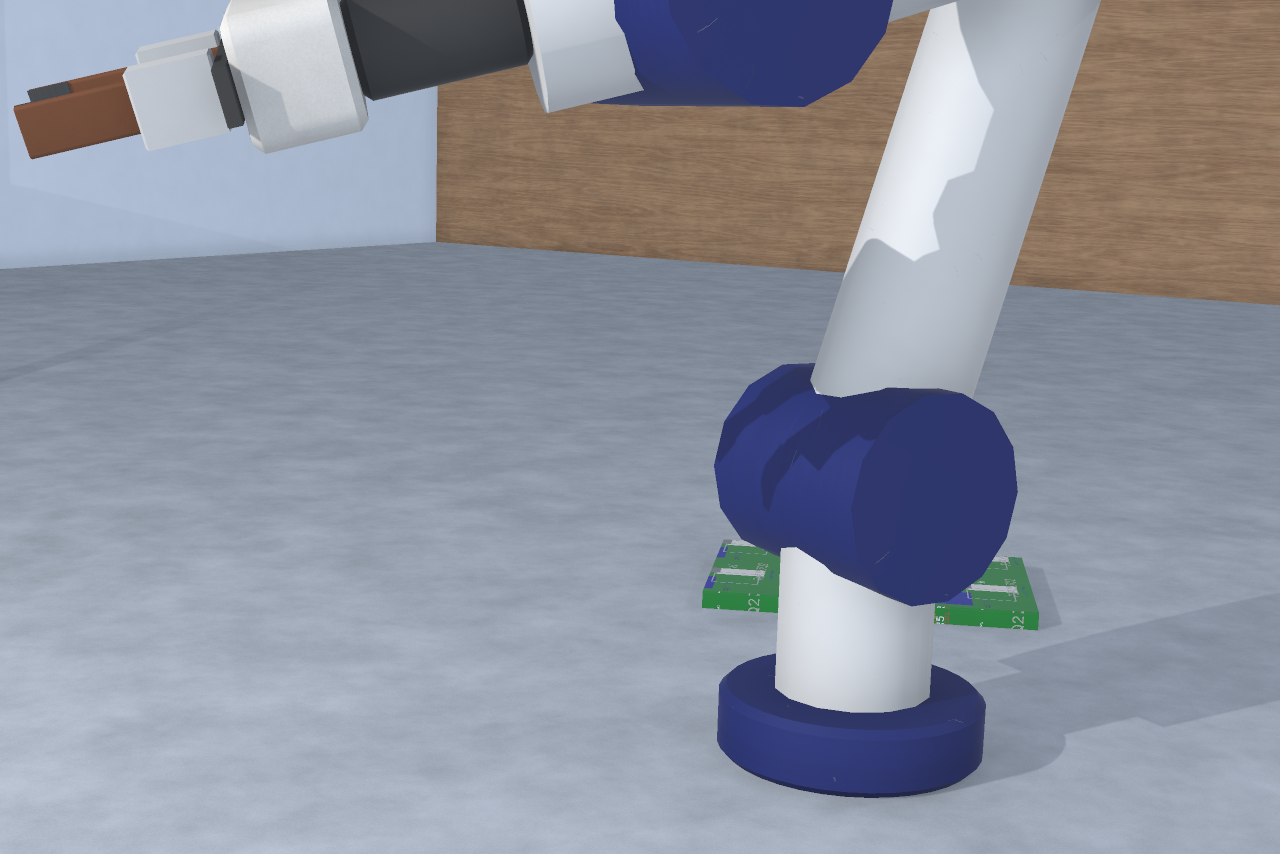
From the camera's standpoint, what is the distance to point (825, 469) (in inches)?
32.69

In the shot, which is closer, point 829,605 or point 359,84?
point 359,84

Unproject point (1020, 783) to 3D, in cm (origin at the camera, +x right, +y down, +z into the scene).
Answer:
(19.3, 18.1, 87.1)

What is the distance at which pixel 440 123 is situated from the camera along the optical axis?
4.658m

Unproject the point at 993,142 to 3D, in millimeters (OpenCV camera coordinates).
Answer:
(174, -140, 848)

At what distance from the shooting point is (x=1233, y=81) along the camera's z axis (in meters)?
3.553

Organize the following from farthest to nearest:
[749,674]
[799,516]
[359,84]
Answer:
[749,674], [799,516], [359,84]

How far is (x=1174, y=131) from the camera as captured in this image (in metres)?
3.630

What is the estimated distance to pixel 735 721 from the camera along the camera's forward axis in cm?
87.7

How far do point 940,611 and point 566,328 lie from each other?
5.527 ft

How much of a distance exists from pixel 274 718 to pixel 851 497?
0.346 meters

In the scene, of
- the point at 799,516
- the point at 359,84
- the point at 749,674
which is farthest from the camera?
the point at 749,674

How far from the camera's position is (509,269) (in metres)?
3.887

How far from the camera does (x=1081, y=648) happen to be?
3.632 feet

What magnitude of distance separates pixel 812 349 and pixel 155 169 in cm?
188.9

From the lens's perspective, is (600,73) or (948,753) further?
(948,753)

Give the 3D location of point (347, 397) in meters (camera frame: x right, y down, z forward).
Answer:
(-0.344, -0.035, 2.024)

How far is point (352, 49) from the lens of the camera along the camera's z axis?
25.10 inches

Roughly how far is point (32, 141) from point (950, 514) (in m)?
0.457

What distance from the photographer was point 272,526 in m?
1.373

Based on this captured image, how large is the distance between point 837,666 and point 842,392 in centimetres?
13.8

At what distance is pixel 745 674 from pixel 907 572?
0.129 metres

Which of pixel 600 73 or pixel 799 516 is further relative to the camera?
pixel 799 516
